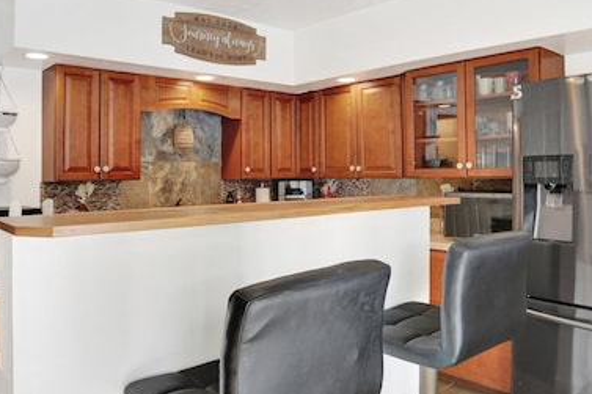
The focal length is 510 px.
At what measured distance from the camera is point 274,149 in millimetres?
4826

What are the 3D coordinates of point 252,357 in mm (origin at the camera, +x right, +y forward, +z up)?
(-91, 1041, -324)

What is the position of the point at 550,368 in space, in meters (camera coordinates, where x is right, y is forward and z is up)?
(1.36, 2.90, -0.92)

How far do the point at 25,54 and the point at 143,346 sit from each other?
257 cm

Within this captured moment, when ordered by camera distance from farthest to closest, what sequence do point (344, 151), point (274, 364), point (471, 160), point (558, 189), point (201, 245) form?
point (344, 151), point (471, 160), point (558, 189), point (201, 245), point (274, 364)

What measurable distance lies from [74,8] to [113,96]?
716 millimetres

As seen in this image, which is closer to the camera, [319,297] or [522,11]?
[319,297]

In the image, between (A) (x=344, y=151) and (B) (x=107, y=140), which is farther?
(A) (x=344, y=151)

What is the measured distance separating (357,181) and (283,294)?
3.93 metres

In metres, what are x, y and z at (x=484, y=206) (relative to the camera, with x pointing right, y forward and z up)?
(1.25, 3.57, -0.06)

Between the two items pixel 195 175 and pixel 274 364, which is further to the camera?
pixel 195 175

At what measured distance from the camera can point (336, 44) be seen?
4136mm

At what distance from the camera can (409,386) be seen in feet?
7.70

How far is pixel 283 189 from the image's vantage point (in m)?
5.19

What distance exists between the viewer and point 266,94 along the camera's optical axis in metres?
4.75

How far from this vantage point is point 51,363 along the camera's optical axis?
4.26 ft

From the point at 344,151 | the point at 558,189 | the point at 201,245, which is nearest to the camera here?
the point at 201,245

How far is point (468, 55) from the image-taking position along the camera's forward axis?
3502 mm

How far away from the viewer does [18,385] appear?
49.1 inches

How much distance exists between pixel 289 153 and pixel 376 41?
1.45 m

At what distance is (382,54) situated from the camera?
383cm

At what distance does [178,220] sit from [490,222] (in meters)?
2.71

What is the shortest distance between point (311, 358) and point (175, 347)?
577 mm
